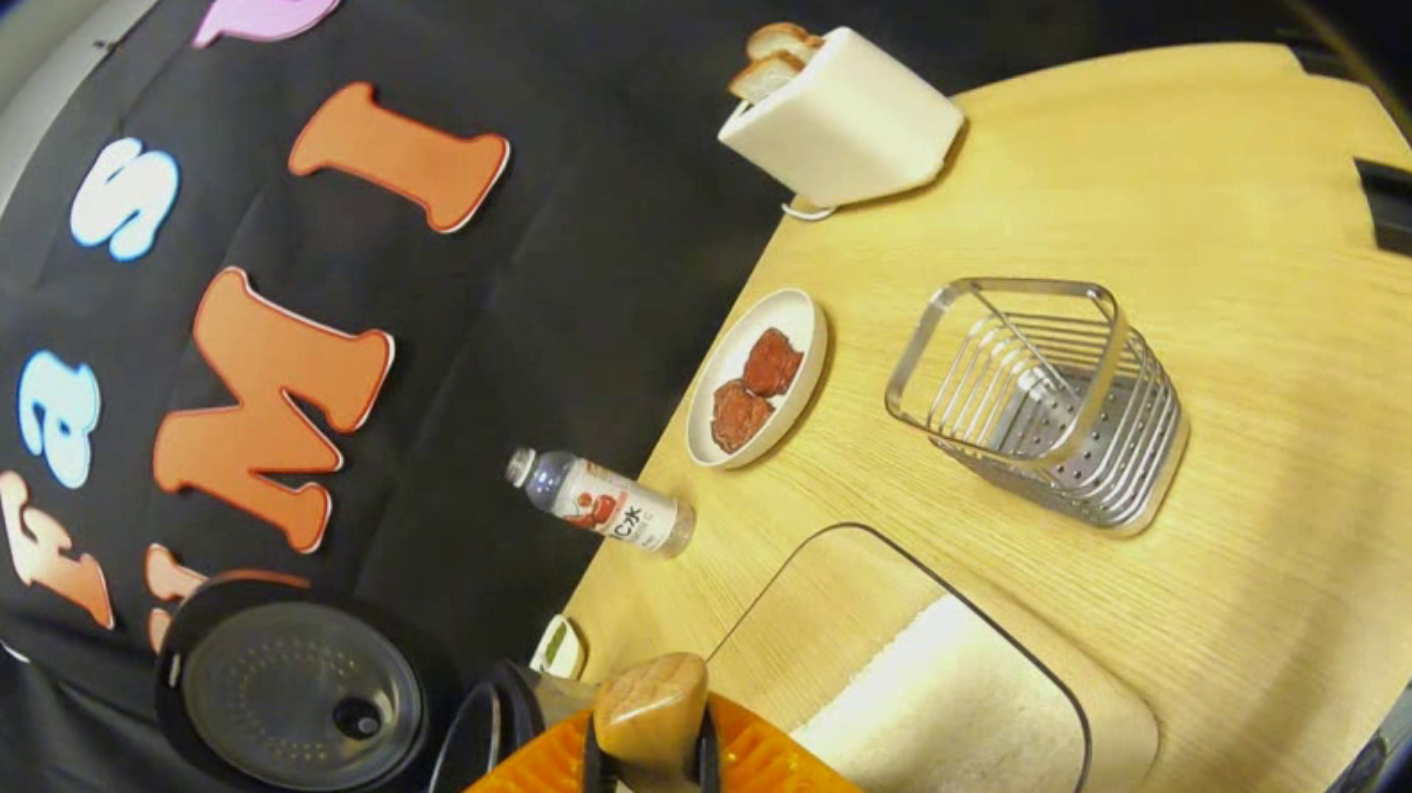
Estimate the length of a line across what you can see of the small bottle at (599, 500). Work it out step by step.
Real size: about 19.0 cm
Edge pixels: (510, 462), (687, 539)
Apparent size = sqrt((687 - 510)^2 + (539 - 462)^2) = 193 px
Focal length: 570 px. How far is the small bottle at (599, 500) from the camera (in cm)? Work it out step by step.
Distance = focal length * real size / apparent size = 570 * 19.0 / 193 = 56.1 cm
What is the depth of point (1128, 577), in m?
0.168
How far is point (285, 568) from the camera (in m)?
0.726
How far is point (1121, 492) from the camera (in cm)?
16.6
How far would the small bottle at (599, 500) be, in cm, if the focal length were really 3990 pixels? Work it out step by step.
Distance = focal length * real size / apparent size = 3990 * 19.0 / 193 = 392.8 cm
